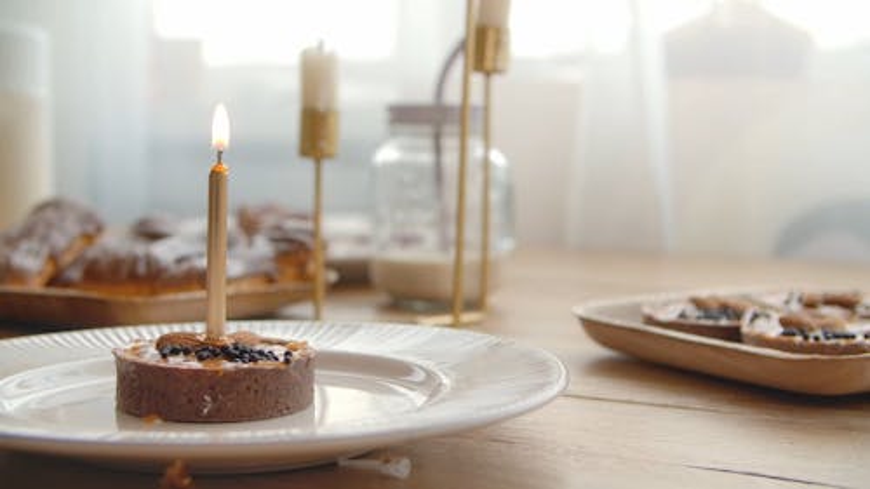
> Less than 170 cm between the lens and the brass candle holder located at x=489, y=65?
yes
> How much further from the camera does the surface at x=792, y=160 appear to be than the lit candle located at x=218, y=228 (centimetres)? Leave out the unit.
71.6
> What's the camera depth reading for the birthday cake located at x=214, y=378 (centimetres)? Leave out the unit.
71.8
> which one closer to camera, the surface at x=411, y=293 or the surface at x=839, y=220?
surface at x=411, y=293
